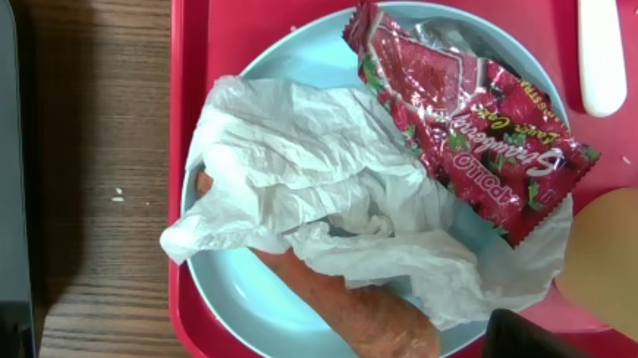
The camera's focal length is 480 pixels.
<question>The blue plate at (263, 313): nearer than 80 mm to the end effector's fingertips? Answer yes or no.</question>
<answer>no</answer>
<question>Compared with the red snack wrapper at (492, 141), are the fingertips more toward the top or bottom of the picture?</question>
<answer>The fingertips are nearer the bottom of the picture than the red snack wrapper at (492, 141).</answer>
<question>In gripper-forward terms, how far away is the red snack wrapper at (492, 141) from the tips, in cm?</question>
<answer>Roughly 12.7 cm ahead of the tips.</answer>
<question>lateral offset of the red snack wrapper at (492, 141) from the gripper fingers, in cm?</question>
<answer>10.7 cm to the right, roughly.</answer>
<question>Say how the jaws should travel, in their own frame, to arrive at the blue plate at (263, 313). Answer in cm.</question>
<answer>The gripper should go 0.4 cm to the right, 10.2 cm down and 11.4 cm forward.</answer>
